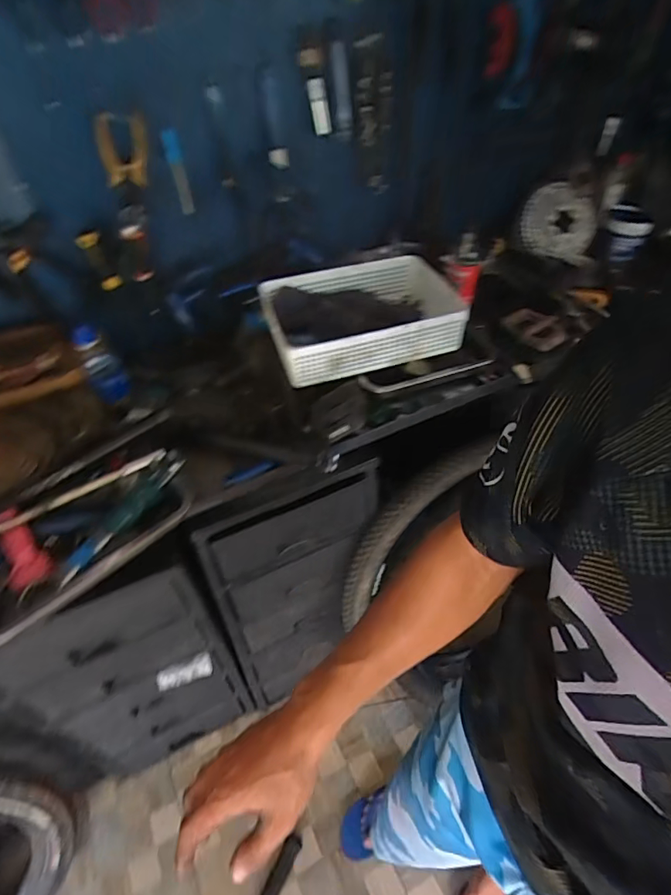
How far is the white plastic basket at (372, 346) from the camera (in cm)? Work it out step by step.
Edges: (273, 343), (465, 301)
Physical size ≈ 36.5 cm
Size in pixels = √((465 - 273)² + (343 - 301)²) = 197 px
Focal length ≈ 490 px
Depth = focal length · physical size / size in pixels = 490 · 36.5 / 197 = 90.8 cm
